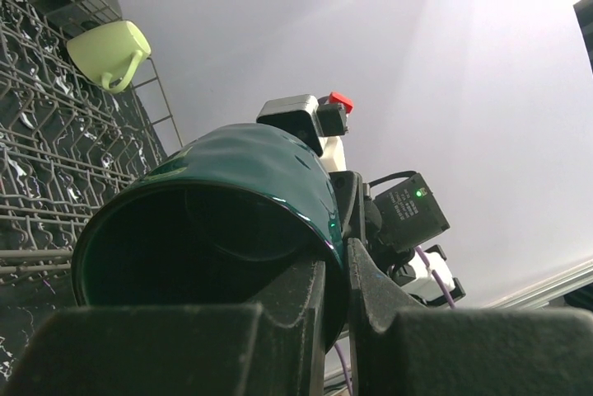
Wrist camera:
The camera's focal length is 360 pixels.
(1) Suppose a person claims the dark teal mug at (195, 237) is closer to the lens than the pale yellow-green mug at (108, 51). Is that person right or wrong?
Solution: Right
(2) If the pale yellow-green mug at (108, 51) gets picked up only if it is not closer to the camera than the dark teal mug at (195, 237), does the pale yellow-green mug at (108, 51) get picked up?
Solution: Yes
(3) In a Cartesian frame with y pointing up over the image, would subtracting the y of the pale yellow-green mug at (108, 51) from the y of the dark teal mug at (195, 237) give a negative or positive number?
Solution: Negative
